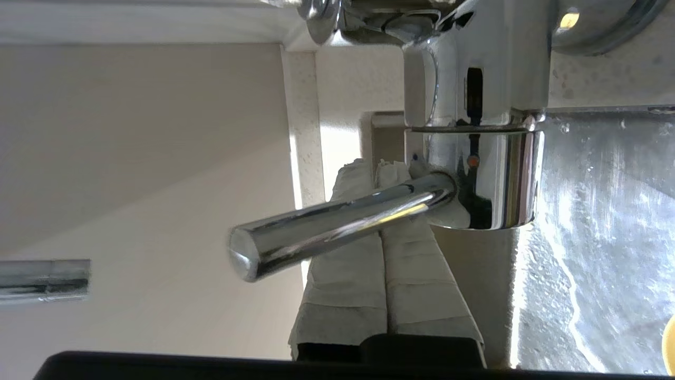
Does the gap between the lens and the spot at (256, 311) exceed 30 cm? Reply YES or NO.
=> YES
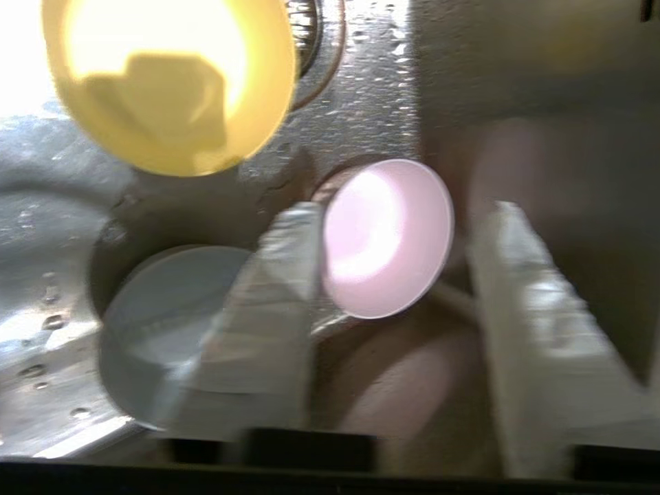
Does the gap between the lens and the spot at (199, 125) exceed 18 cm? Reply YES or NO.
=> YES
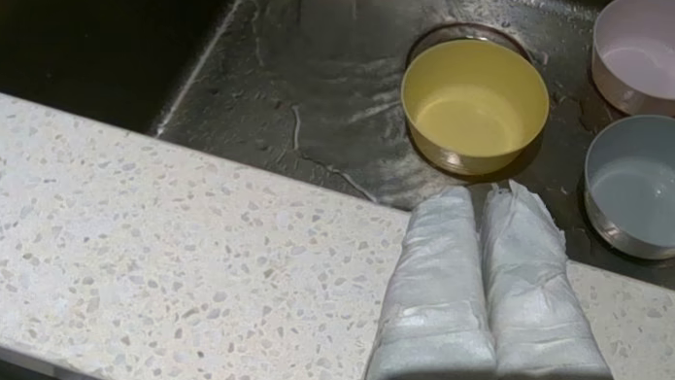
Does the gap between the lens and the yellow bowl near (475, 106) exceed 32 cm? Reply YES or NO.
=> YES
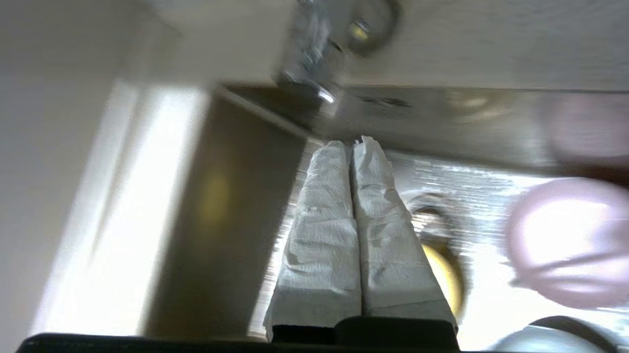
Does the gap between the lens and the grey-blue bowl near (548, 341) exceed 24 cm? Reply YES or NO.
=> YES
